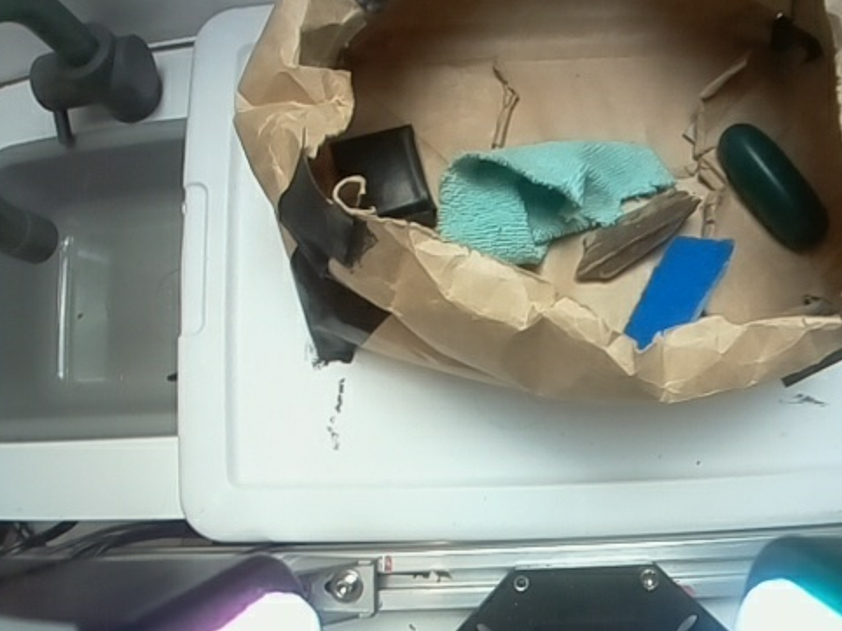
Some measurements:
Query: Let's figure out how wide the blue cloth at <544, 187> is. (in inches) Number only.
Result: 1.8
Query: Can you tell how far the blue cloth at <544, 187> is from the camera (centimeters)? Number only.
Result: 26.5
